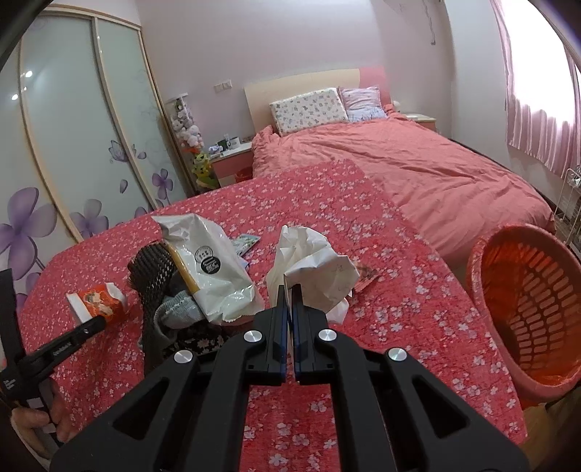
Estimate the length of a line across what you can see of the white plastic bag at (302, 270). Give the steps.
Physical size ≈ 5.2 cm
Edge pixels: (274, 261), (352, 287)
Apparent size = √((352 - 274)² + (287 - 261)²) = 82 px
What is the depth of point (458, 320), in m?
0.150
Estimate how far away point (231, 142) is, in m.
2.011
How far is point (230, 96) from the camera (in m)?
1.847
